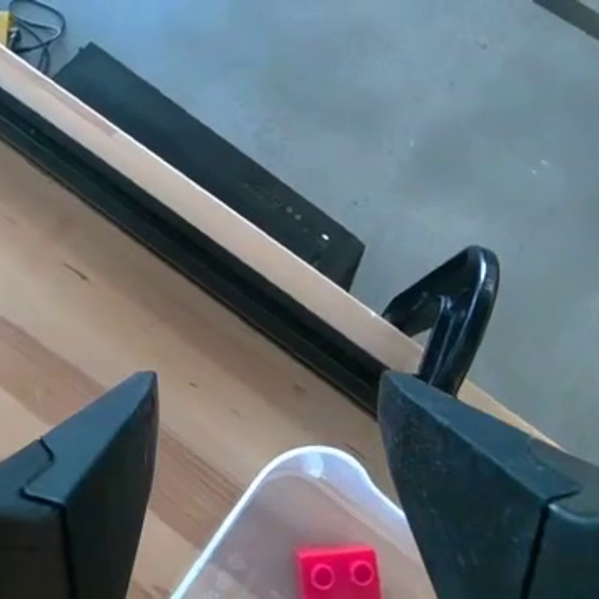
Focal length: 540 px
1. how much further does the gripper need to advance to be level with the red block at (x=336, y=568)
A. 7.3 cm B. 13.4 cm
A
2. The red block at (x=336, y=568) left of the gripper?
A. No B. Yes
A
3. From the end effector's own viewpoint, up or down to point at the red block at (x=336, y=568)?
A. up B. down
B
